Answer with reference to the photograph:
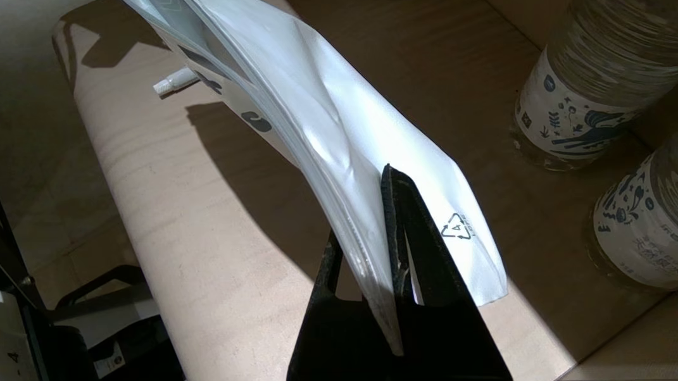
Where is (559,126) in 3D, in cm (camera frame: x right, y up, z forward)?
(13.4, 3.9, 24.8)

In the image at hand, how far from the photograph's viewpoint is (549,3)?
0.305 meters

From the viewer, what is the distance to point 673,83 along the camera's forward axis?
0.209 meters

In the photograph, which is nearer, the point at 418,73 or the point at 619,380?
the point at 619,380

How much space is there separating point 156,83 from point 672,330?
0.375 metres

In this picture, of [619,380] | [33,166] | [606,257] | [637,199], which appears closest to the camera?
[619,380]

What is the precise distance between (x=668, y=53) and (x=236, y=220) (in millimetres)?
260

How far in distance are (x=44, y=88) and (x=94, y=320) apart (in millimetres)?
938

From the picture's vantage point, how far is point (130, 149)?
0.320 m

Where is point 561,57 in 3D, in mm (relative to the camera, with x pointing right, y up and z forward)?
(121, 73, 223)

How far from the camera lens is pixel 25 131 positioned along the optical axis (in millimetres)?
1274

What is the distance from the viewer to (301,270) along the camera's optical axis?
10.62 inches

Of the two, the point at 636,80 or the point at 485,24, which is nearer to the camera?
the point at 636,80

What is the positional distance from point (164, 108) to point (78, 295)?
27.33 inches

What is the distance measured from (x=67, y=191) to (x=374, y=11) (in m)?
1.151

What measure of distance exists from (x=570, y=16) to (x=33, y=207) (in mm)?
1376

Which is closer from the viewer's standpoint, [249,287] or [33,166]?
[249,287]

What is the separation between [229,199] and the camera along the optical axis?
11.63 inches

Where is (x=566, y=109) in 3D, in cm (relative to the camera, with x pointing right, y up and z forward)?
(13.1, 4.7, 23.6)

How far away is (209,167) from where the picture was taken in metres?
0.308

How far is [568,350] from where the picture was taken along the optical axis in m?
0.241

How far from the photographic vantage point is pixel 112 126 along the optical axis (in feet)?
1.087

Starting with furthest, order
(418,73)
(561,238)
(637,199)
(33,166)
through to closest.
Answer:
1. (33,166)
2. (418,73)
3. (561,238)
4. (637,199)
